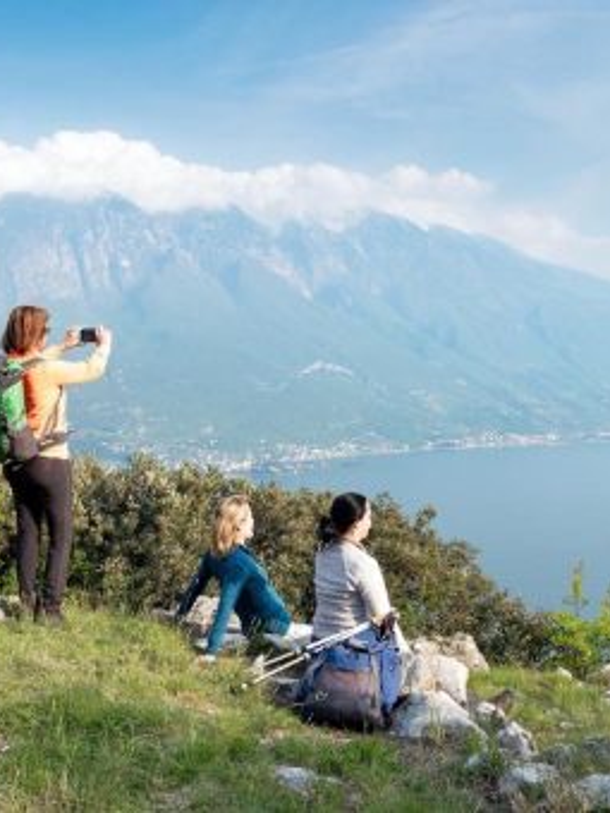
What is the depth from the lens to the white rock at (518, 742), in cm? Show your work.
Edges: (516, 721), (516, 759)
Real size across the line of sight ≈ 24.4 cm
Size in pixels = 759 - 721 = 38 px
Focal length ≈ 920 px
Distance from the camera = focal length * real size / size in pixels = 920 * 24.4 / 38 = 590.7 cm
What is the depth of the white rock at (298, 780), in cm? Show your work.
Edges: (274, 770), (315, 783)
Real size across the line of sight ≈ 23.5 cm
Size in pixels = sqrt((315 - 274)^2 + (783 - 770)^2) = 43 px
Distance from the camera = focal length * real size / size in pixels = 920 * 23.5 / 43 = 502.8 cm
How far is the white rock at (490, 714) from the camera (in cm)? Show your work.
Edges: (471, 710), (508, 714)
Real size across the line of sight ≈ 26.9 cm
Size in pixels = sqrt((508 - 471)^2 + (714 - 710)^2) = 37 px
Distance from the camera = focal length * real size / size in pixels = 920 * 26.9 / 37 = 668.9 cm
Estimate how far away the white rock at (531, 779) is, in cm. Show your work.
Edges: (497, 783), (557, 770)
Real size across the line of sight ≈ 33.6 cm
Size in pixels = sqrt((557 - 497)^2 + (783 - 770)^2) = 61 px
Distance from the camera = focal length * real size / size in pixels = 920 * 33.6 / 61 = 506.8 cm
